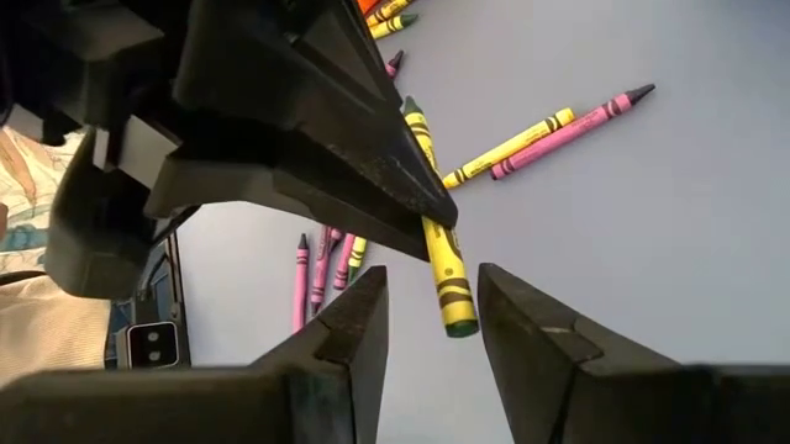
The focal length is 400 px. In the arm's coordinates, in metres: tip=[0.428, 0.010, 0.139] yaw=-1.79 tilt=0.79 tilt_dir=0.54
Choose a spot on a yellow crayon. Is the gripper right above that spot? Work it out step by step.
Yellow crayon: at (441, 267)
Spot straight below the gripper: (431, 288)
Error right in the image ≈ 0.005 m
Error up in the image ≈ 0.006 m
Image right, in the arm's axes = (cos(yaw), sin(yaw)) = (cos(-1.79), sin(-1.79)) = (-0.217, -0.976)
Image up, in the arm's axes = (-sin(yaw), cos(yaw)) = (0.976, -0.217)
Move = error right × image right + error up × image up = 0.005 × (-0.217, -0.976) + 0.006 × (0.976, -0.217) = (0.005, -0.006) m
Goal = tip + move = (0.428, 0.010) + (0.005, -0.006) = (0.433, 0.004) m
Length of the move = √(0.005² + (-0.006)²) = 0.008 m
Lined up (within 0.02 m)? 0.008 < 0.02, so yes
